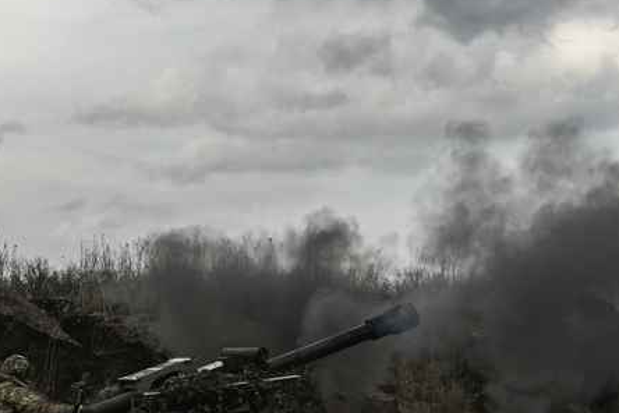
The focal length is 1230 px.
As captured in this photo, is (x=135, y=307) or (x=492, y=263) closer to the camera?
(x=492, y=263)

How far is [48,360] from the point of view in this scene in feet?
61.6

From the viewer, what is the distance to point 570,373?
16379mm

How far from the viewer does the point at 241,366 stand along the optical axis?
1046 cm

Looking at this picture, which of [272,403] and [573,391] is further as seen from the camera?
[573,391]

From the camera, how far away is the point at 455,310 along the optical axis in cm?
1673

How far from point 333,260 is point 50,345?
15.0 ft

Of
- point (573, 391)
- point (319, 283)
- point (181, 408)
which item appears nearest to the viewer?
point (181, 408)

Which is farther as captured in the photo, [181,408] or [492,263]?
[492,263]

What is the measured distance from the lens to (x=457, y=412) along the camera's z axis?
1651cm

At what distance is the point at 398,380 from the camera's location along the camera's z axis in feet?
58.7

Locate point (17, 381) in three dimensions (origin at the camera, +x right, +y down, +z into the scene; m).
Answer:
(-2.64, 1.58, 11.06)

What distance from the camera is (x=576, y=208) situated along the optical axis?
1630cm

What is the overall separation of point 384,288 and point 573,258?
16.9 ft

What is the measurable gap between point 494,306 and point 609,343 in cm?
163

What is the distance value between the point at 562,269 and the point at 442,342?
2.14 meters

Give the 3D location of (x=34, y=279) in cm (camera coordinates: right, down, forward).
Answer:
(-541, 144, 2417)

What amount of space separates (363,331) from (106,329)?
8810mm

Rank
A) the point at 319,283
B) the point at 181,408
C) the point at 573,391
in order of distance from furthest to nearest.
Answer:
the point at 319,283, the point at 573,391, the point at 181,408

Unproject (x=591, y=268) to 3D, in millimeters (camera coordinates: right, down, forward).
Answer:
(3725, 820, 16235)

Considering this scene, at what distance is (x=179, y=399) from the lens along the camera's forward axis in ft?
32.7

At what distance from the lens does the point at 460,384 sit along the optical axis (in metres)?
17.4

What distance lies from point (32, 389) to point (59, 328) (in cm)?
838
